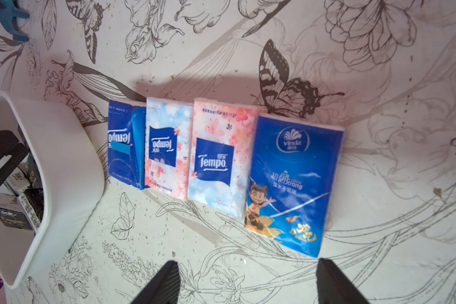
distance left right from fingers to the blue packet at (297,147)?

2.8 cm right.

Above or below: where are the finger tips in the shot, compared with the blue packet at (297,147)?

Below.

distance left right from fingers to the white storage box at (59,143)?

20.9 cm left.

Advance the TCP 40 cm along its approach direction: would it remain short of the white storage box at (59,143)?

No.

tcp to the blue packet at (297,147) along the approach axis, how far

Approx. 5.4 cm.

